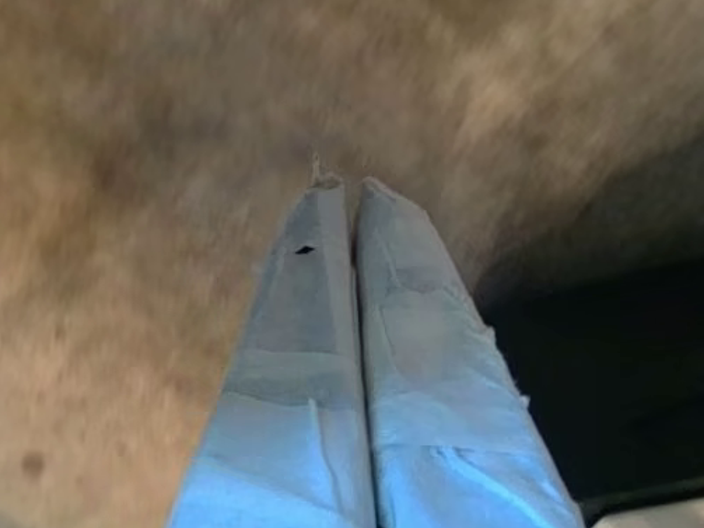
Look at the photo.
sensor-to-spot at <95, 128> distance:
52.0 cm
the spot at <80, 158> depth estimate:
53.2 cm
line length the spot at <582, 427> to the spot at <95, 128>:
32.1 cm
farther object (the spot at <668, 94> | the spot at <101, 517>):
the spot at <101, 517>
the spot at <231, 245> depth (from camera):
56.5 cm
measured depth of the spot at <582, 427>:
36.1 cm
the spot at <623, 203> z distance from camera:
54.6 cm
spatial distance the spot at <623, 203> to the spot at <101, 517>:
45.8 cm
